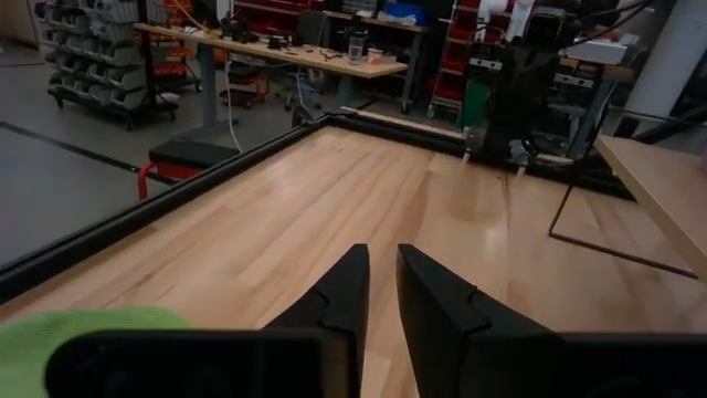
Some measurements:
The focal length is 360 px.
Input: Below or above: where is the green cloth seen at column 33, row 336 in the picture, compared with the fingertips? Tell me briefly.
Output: In the picture, the green cloth seen at column 33, row 336 is below the fingertips.
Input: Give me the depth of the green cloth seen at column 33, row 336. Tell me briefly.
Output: Approximately 9.4 in.
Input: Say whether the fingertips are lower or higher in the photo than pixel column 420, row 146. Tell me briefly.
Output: In the photo, the fingertips appear lower than pixel column 420, row 146.
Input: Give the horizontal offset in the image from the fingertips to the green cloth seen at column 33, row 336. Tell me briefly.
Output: Roughly 9.0 in left for the green cloth seen at column 33, row 336.
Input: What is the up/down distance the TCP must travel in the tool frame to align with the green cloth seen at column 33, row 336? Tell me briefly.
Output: 4.4 in down in the wrist view.
